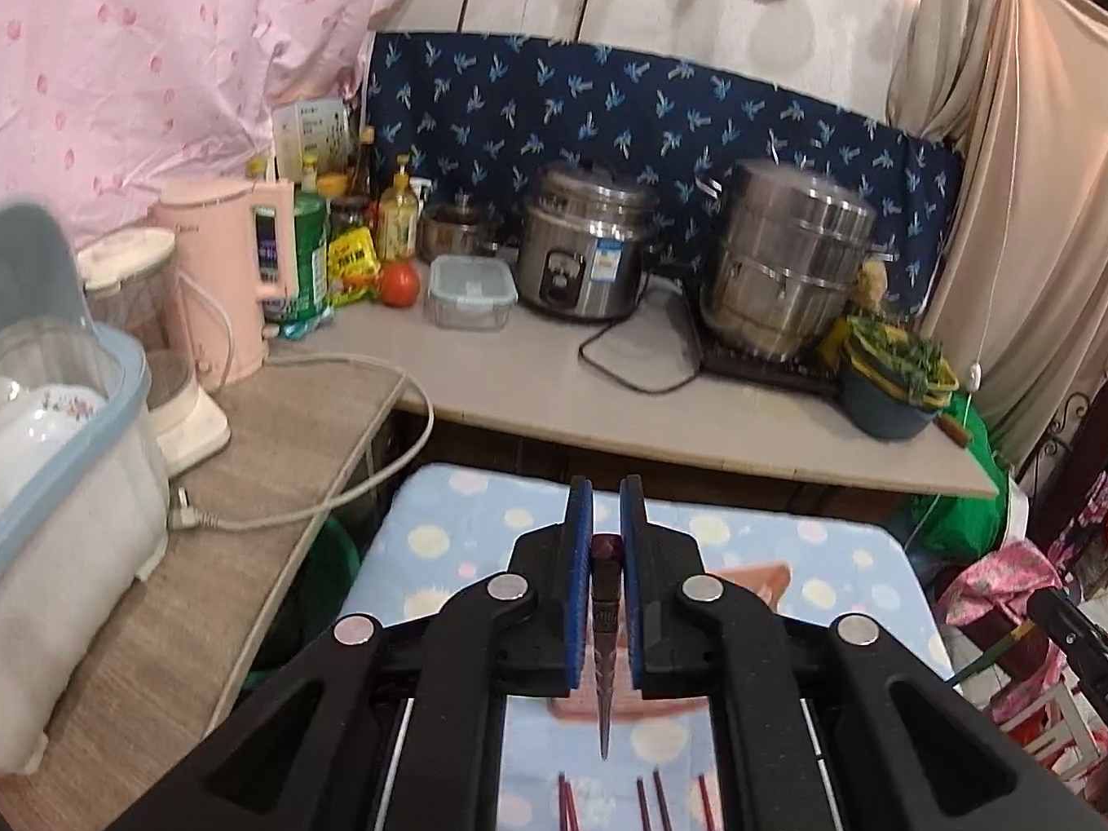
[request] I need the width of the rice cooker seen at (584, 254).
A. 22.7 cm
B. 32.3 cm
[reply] A.
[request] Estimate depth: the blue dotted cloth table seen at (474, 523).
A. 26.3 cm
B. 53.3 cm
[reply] B.
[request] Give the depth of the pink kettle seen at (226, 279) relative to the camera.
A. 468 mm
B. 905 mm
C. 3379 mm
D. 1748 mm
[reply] A.
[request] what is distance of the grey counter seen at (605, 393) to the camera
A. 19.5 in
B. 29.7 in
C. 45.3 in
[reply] B.
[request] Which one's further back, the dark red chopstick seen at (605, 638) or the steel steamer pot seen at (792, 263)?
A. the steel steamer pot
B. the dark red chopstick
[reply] A.
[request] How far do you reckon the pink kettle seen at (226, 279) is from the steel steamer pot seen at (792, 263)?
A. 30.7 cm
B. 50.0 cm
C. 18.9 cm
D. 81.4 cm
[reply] D.
